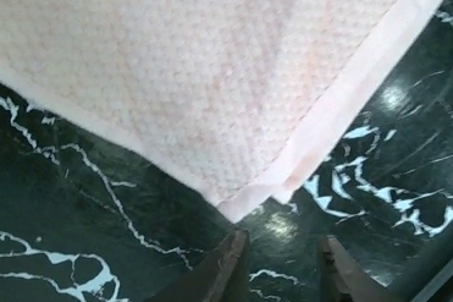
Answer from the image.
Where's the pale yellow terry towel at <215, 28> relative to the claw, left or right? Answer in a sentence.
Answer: Relative to the gripper, the pale yellow terry towel at <215, 28> is on the left.
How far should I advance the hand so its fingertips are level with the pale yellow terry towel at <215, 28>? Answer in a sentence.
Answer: The along-axis distance from the fingertips to the pale yellow terry towel at <215, 28> works out to 92 millimeters.
